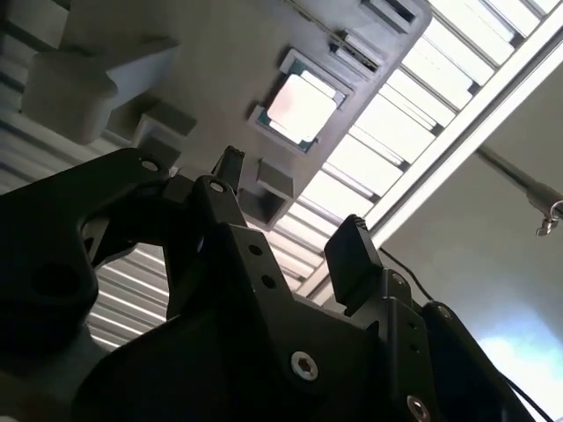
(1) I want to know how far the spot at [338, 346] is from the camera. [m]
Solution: About 0.079 m from the camera.
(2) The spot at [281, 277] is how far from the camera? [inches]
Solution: 3.2 in or so.
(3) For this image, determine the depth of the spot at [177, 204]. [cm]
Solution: The spot at [177, 204] sits about 9.8 cm away.
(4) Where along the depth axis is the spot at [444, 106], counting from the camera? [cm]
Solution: 28.2 cm from the camera.
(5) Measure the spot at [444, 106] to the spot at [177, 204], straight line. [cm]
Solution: Straight line: 26.0 cm.
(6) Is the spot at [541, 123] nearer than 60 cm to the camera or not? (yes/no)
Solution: no
